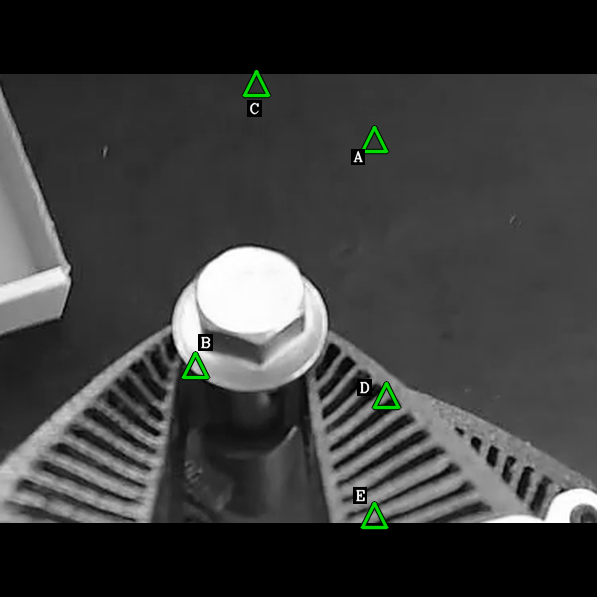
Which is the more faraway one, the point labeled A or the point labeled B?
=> My answer is the point labeled A.
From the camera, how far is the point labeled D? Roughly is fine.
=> The point labeled D sits about 4 in away.
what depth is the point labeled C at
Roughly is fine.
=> Estimated at 14 in.
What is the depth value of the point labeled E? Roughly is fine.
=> It's 3 in away.
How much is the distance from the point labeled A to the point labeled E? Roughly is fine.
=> Best guess: 12 in.
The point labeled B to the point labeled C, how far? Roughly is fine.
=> Approximately 11 in.
